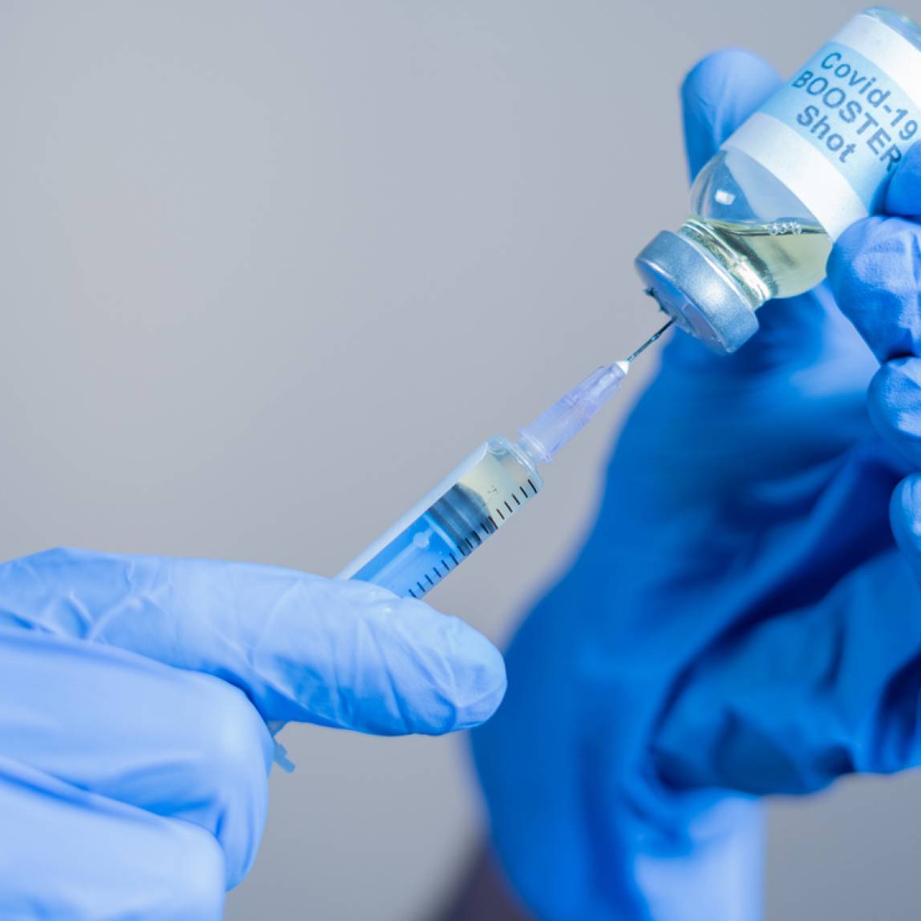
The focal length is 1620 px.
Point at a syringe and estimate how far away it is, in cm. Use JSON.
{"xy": [477, 498], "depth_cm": 22.6}
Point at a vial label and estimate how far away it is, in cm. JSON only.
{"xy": [849, 122], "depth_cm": 21.4}
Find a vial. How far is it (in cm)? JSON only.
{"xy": [803, 175], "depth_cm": 21.4}
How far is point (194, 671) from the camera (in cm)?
20.5
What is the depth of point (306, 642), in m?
0.207
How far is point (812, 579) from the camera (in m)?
0.261
